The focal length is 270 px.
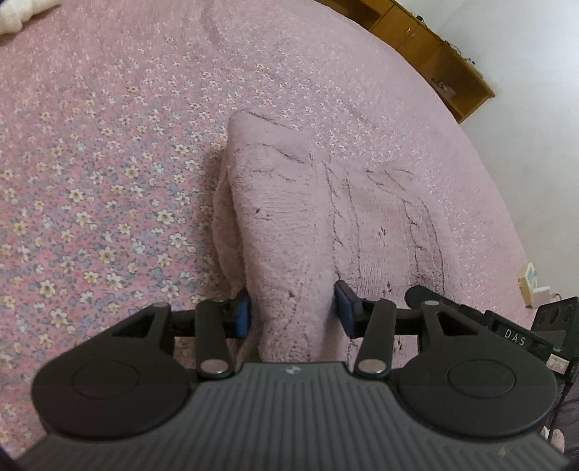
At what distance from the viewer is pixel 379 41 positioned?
1.154m

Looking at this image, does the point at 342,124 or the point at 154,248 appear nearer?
the point at 154,248

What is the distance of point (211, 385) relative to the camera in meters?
0.052

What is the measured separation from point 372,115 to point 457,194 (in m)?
0.245

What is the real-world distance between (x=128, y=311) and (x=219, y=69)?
294 millimetres

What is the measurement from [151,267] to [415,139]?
21.10 inches

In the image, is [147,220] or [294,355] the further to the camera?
[147,220]

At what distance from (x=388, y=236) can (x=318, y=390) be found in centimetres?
16.5

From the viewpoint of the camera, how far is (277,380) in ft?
0.182

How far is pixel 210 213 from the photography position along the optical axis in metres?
0.184

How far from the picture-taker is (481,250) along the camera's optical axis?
17.04 inches

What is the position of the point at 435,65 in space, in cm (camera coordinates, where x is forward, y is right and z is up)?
(185.4, 126.8, 142.1)

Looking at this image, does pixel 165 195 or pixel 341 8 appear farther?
pixel 341 8

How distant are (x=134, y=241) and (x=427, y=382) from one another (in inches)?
6.45

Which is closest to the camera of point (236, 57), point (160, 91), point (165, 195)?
point (165, 195)

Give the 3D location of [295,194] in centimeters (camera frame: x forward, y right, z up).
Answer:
(16.0, 0.1, 1.8)

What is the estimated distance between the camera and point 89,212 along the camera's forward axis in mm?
135

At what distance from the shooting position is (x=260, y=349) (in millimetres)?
111

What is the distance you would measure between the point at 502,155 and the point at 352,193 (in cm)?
222.3

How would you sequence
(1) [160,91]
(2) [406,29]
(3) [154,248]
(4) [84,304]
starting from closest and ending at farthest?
(4) [84,304]
(3) [154,248]
(1) [160,91]
(2) [406,29]

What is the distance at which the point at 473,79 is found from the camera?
5.719 ft

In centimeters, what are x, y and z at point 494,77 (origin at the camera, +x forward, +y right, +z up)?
(164.9, 181.1, 132.6)

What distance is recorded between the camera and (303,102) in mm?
341
